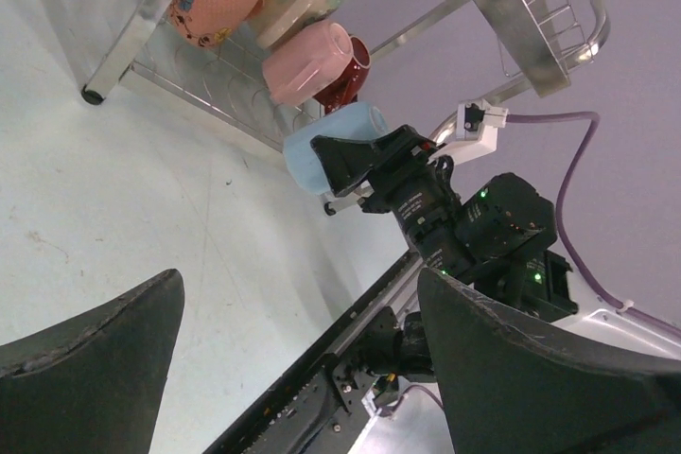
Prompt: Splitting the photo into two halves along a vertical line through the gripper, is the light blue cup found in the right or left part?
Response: Right

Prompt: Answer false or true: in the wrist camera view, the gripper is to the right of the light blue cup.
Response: False

